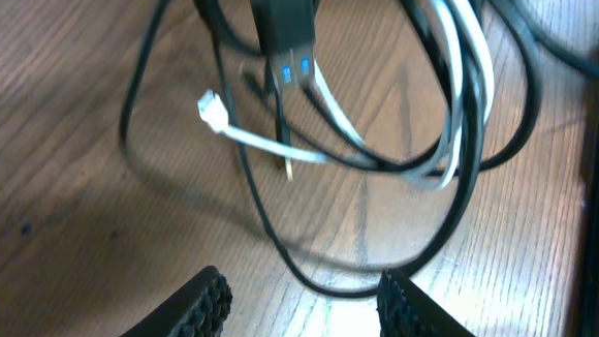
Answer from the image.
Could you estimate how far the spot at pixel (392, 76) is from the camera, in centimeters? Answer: 30.0 centimeters.
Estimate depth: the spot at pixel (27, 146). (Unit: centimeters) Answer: 23.4 centimeters.
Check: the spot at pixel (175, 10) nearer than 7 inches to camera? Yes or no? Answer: No.
